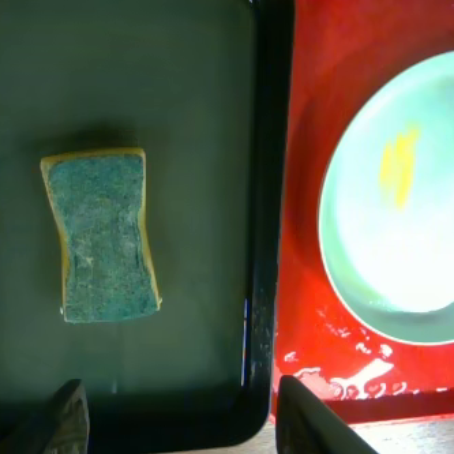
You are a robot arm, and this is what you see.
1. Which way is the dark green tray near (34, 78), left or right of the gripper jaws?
Left
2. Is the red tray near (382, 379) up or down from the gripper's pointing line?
Down
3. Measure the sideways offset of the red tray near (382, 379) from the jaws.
14 centimetres to the right
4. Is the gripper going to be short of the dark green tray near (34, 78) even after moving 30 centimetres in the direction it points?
No
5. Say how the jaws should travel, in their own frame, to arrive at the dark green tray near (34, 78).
8 centimetres to the left; 5 centimetres up; 18 centimetres forward
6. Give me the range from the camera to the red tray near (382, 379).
32 centimetres
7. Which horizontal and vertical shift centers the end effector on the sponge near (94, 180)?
5 centimetres to the left; 0 centimetres up
